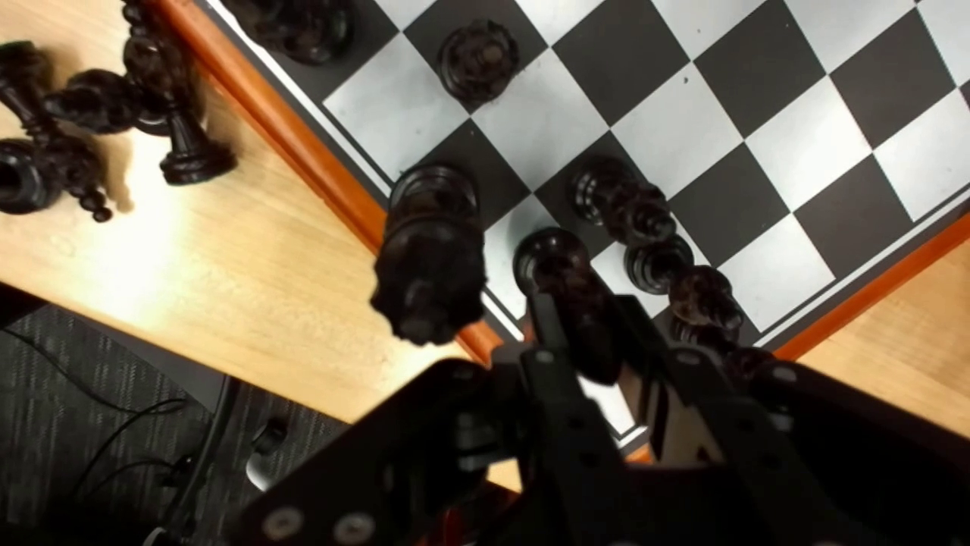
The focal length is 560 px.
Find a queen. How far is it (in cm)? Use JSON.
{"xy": [430, 277], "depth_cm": 12.0}
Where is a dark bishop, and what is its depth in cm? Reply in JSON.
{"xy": [577, 288], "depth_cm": 17.9}
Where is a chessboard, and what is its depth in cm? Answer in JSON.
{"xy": [677, 137], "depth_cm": 22.5}
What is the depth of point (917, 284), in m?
0.27
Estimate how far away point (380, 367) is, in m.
0.27
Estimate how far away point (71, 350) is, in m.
1.31
